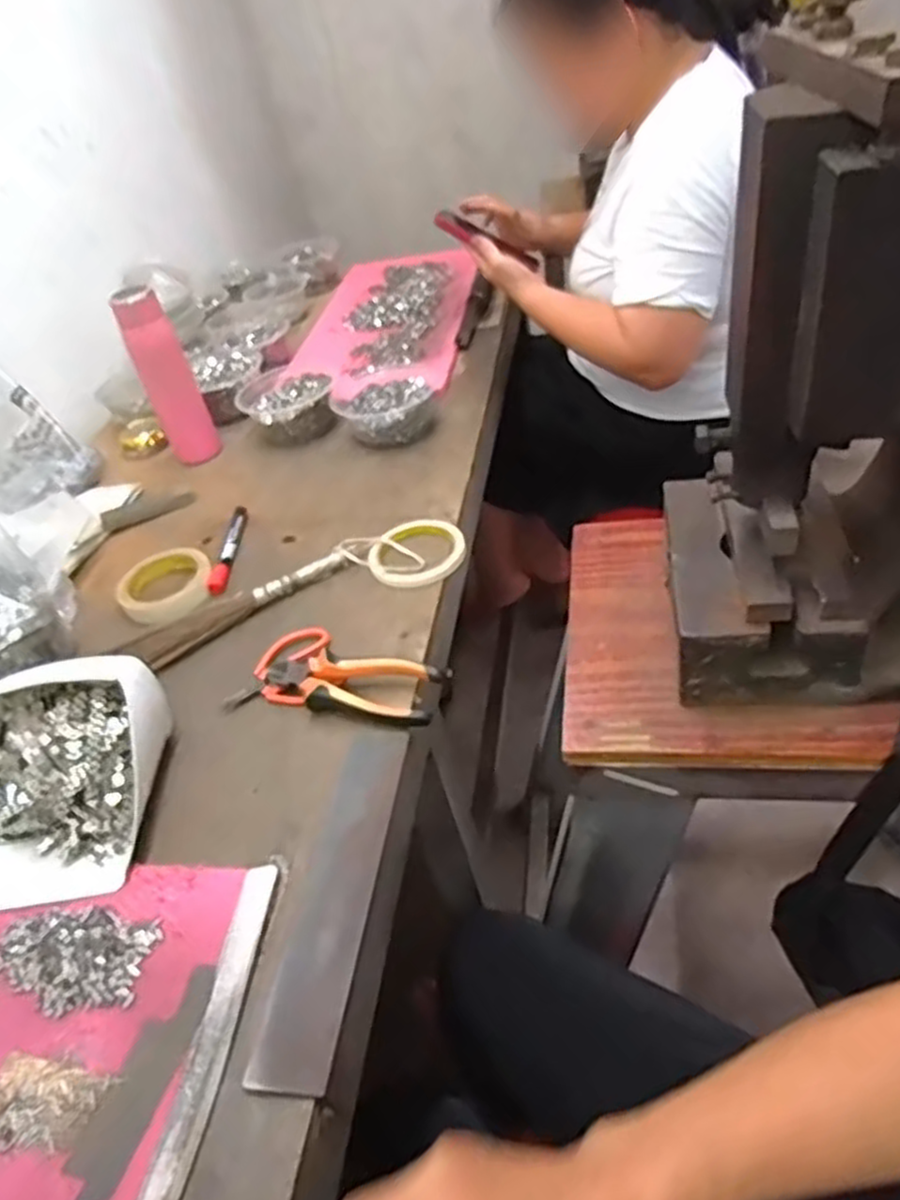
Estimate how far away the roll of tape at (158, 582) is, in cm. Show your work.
Edge pixels: (116, 591), (209, 591)
True span parallel to the image plane: about 9.8 cm
Apparent span = 209 - 116 = 93 px
Focal length: about 750 px
Depth = focal length * true span / apparent span = 750 * 9.8 / 93 = 79.0 cm
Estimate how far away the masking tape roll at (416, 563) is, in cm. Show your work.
Edge pixels: (364, 564), (466, 543)
True span parallel to the image plane: about 10.5 cm
Apparent span = sqrt((466 - 364)^2 + (564 - 543)^2) = 104 px
Depth = focal length * true span / apparent span = 750 * 10.5 / 104 = 75.7 cm
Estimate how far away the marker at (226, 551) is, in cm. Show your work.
Edge pixels: (242, 506), (213, 596)
True span parallel to the image plane: about 10.4 cm
Apparent span = sqrt((242 - 213)^2 + (596 - 506)^2) = 95 px
Depth = focal length * true span / apparent span = 750 * 10.4 / 95 = 82.1 cm
